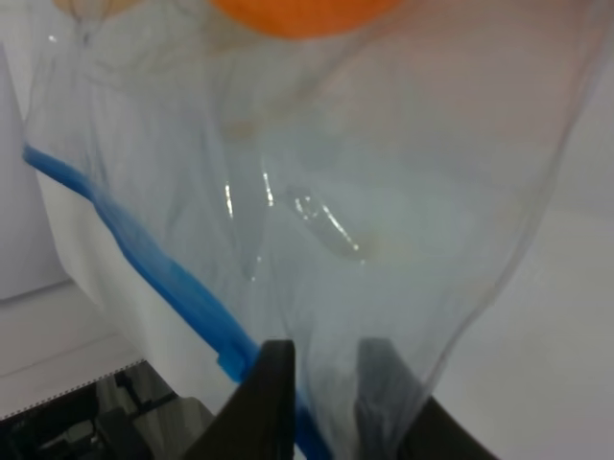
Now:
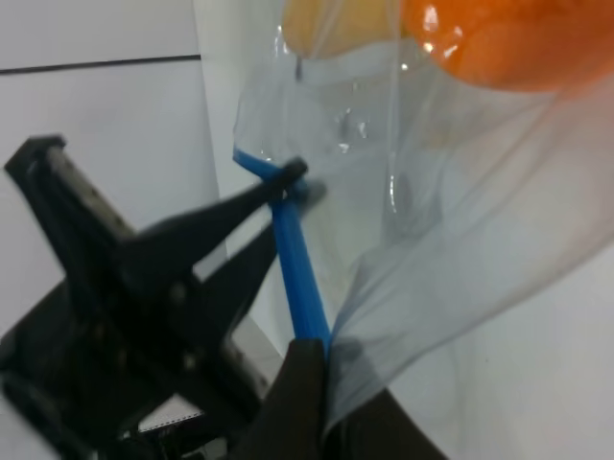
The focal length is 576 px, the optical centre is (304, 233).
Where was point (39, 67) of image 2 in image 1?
out of view
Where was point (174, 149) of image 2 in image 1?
out of view
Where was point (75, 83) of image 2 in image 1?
out of view
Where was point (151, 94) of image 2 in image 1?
out of view
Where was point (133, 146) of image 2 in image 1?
out of view
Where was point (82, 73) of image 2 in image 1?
out of view
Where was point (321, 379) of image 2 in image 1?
on the gripper
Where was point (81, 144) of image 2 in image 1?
out of view
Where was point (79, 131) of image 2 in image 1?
out of view
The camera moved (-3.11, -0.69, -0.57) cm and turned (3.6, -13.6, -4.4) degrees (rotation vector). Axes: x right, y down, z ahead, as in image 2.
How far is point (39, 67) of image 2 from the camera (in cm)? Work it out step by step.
Match in image 1: out of view, so can't triangulate
Depth by eye ≈ 67.4 cm
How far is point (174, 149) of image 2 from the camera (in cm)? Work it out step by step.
Match in image 1: out of view, so can't triangulate
Depth by eye ≈ 75.2 cm
